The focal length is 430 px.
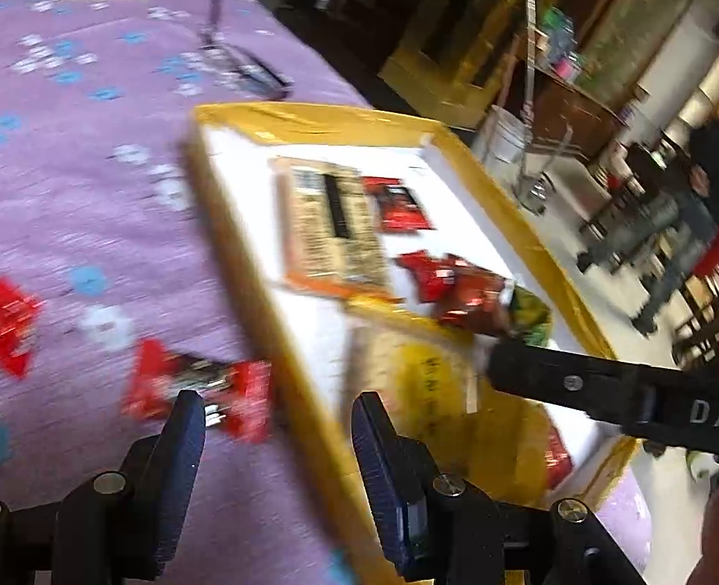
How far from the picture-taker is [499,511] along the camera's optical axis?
7.2 cm

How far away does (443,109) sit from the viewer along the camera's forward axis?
203.7 cm

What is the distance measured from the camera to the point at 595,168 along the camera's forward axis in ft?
13.157

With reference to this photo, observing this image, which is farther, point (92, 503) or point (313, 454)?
point (313, 454)

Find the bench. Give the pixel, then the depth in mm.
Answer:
[19,199], 185 mm

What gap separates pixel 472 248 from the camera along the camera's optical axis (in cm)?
33.9

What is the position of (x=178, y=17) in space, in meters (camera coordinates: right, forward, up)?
(-0.204, 0.411, 0.340)

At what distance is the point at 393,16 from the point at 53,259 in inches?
123.70

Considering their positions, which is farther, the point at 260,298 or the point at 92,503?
the point at 260,298

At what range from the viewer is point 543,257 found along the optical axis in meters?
0.316

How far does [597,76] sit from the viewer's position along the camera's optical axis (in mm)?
3081

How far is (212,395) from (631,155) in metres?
3.373

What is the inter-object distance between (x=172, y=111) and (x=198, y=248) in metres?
0.148

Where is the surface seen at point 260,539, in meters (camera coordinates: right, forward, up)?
(-0.037, 0.153, -0.102)

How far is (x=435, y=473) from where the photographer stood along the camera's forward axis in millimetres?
85

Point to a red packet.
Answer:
[200, 388]

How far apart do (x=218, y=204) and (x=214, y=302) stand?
0.054 metres

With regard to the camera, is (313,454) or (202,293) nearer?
(313,454)

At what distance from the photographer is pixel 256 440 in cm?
17.7
